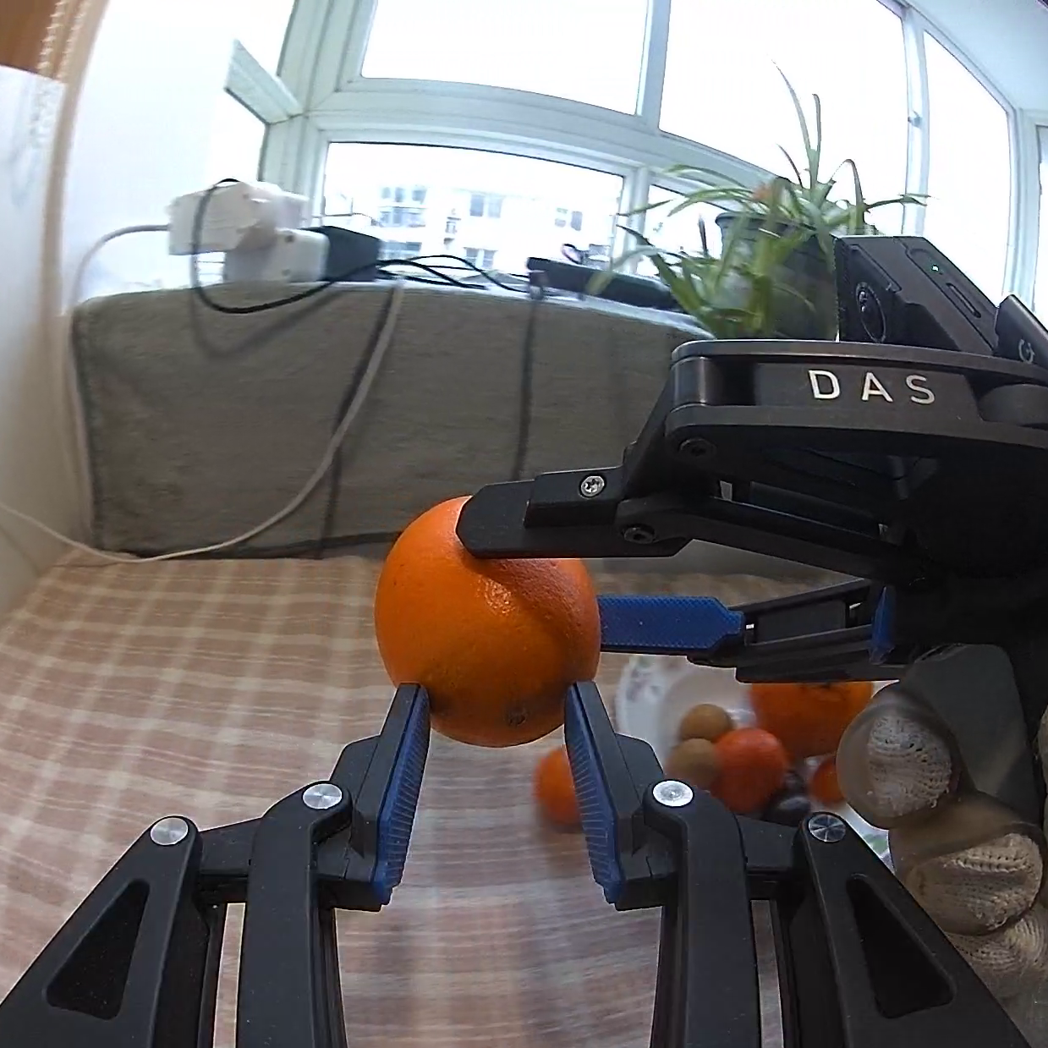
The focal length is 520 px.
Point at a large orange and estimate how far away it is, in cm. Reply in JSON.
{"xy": [496, 639], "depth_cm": 11.7}
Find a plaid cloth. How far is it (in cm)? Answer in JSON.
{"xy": [134, 696], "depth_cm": 22.7}
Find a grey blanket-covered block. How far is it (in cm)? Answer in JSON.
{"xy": [209, 414], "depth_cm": 31.6}
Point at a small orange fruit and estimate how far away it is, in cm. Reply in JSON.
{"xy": [754, 761], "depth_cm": 20.0}
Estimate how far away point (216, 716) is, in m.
0.23
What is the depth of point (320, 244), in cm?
29.3
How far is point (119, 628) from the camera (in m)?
0.27
